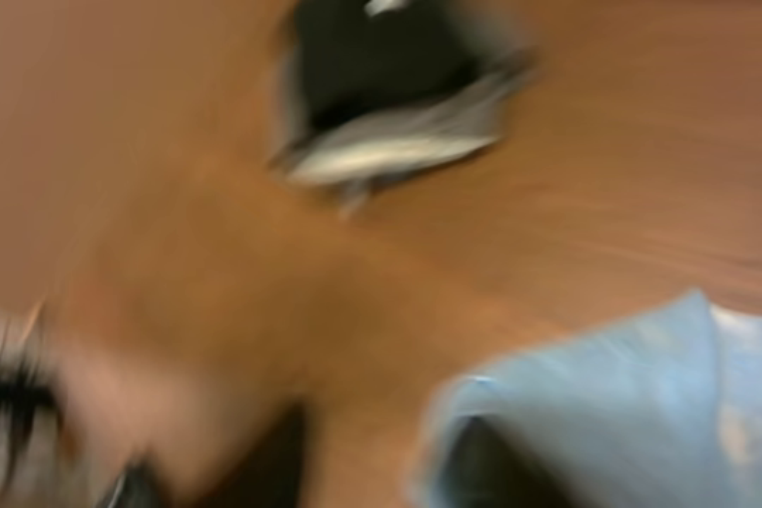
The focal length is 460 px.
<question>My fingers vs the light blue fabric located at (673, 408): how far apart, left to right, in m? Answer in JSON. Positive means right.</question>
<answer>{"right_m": 0.214}</answer>
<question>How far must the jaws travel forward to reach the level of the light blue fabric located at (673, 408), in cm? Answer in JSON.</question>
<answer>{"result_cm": 18.4}</answer>
